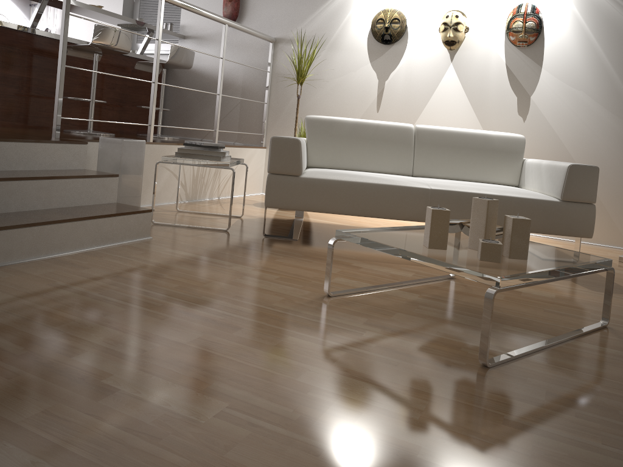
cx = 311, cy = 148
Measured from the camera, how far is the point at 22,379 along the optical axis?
118 centimetres

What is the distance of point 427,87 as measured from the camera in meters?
4.42

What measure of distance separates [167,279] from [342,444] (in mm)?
1168

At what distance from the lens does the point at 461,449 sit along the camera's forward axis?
106cm

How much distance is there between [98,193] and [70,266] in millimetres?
681

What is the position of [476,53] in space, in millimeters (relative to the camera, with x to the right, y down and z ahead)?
(1313, -754, 4250)

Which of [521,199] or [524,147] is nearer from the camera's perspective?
[521,199]

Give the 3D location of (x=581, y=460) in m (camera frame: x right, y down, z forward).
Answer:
(0.54, 0.62, 1.06)

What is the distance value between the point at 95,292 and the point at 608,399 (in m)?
1.56

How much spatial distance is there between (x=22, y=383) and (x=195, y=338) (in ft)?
1.49

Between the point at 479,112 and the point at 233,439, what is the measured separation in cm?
363

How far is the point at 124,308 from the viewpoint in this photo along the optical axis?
1679 millimetres

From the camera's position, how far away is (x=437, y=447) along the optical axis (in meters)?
1.06

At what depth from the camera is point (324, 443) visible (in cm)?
104

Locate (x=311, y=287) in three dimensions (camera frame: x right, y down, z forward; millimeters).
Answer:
(-1, 550, 2107)

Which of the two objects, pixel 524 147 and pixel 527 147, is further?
pixel 527 147

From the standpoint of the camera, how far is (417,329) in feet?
5.68

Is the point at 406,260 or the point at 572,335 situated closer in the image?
the point at 572,335

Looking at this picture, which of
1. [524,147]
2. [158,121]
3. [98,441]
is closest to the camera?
[98,441]

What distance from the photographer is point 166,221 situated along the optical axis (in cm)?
324

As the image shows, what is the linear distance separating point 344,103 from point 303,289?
286 centimetres

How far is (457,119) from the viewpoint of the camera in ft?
14.1

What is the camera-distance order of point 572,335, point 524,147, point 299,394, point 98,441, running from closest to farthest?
point 98,441 < point 299,394 < point 572,335 < point 524,147
